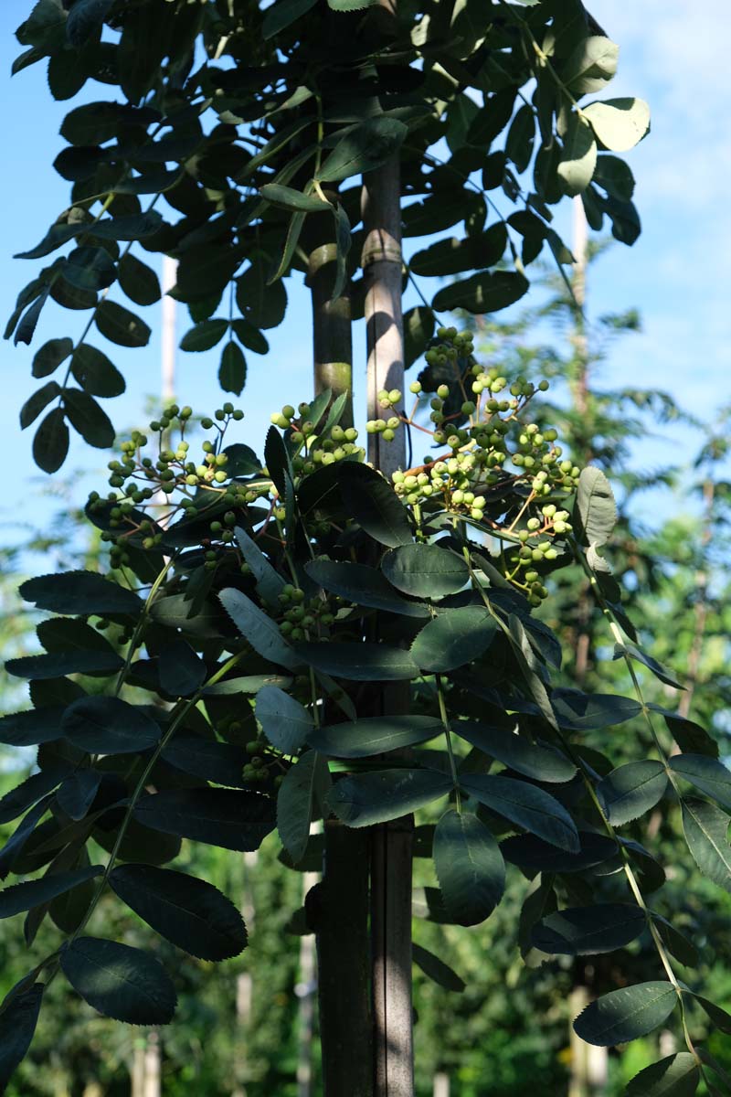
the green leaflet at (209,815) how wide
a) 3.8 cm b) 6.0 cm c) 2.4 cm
c
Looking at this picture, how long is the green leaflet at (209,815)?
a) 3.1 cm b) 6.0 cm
b
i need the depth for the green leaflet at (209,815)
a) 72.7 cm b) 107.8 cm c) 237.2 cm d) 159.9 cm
a
